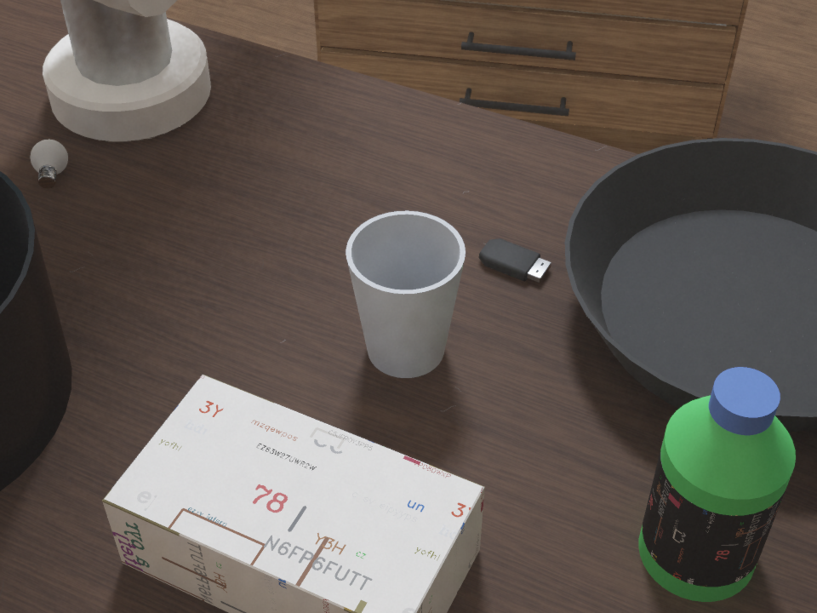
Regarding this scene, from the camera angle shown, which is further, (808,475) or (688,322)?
(688,322)

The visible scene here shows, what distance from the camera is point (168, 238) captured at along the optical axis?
823 mm

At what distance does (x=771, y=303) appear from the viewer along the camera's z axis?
2.544 ft

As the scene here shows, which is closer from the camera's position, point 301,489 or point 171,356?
point 301,489

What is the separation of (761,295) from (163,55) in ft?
1.495

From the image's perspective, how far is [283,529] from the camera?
0.594m

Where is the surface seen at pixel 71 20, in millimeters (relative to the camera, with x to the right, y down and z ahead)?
(-236, -201, 854)

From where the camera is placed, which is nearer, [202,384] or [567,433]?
[202,384]

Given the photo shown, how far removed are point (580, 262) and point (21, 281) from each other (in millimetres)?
335

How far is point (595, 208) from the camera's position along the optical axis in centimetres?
79.0

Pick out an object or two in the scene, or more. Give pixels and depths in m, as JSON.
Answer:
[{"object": "box", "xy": [290, 513], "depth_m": 0.600}, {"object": "cup", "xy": [405, 264], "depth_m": 0.738}]

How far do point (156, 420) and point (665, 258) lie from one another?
0.345 m

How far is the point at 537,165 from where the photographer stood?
87.5cm

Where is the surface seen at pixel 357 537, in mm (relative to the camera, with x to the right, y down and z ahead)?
(-25, 112, 591)

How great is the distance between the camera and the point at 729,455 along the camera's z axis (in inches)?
22.15

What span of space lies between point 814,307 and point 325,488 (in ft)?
1.155

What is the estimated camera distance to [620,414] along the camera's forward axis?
719 millimetres

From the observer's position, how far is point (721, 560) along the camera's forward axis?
1.983ft
